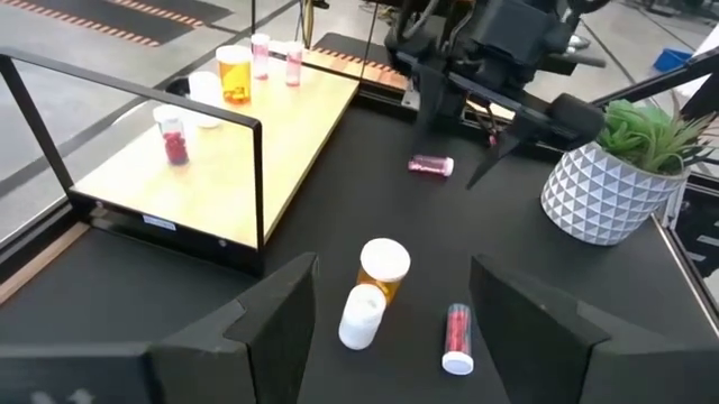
Operator: Ignoring left-right and up-down, how far ahead of the fingers along the gripper's axis is the black post at [18, 90] in centimetres? Digits only.
Robot: 19.4
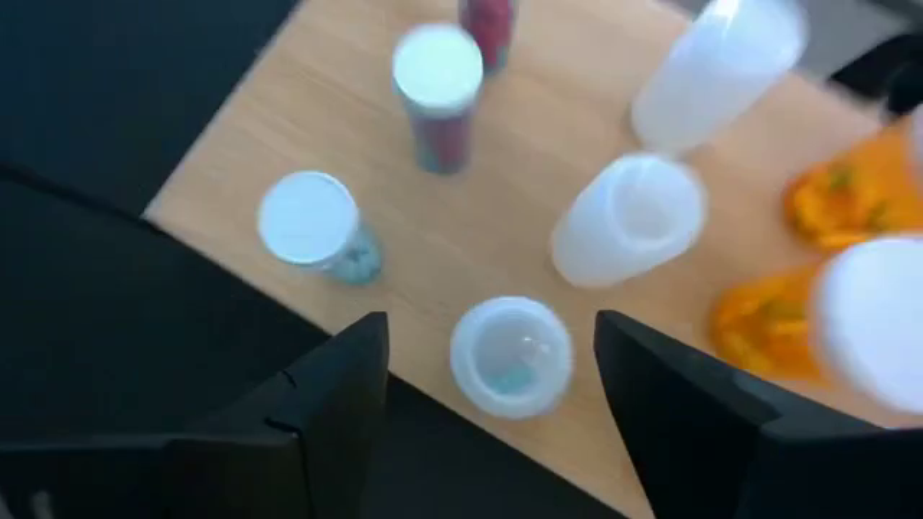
Operator: Ignoring left-right and up-down, how far ahead of the fingers along the gripper's axis is the white cap at [309, 211] in centimetres? Digits only.
Robot: 2.8
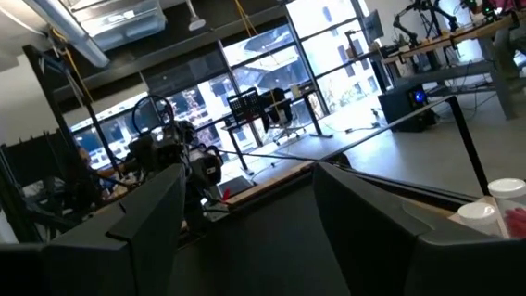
Operator: Ignoring left-right and up-down, how far ahead of the fingers along the gripper's axis is the small bottle at [506, 188] in centimetres? Digits only.
Robot: 13.8
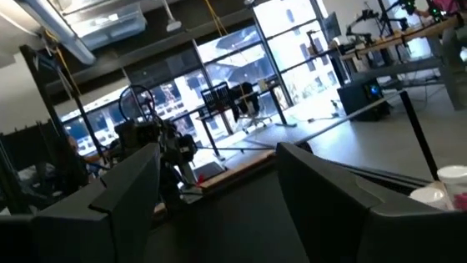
Operator: Ignoring left-right and up-down, how far ahead of the fingers along the gripper's axis is the white cap at [451, 174] in centimetres? Digits only.
Robot: 13.5
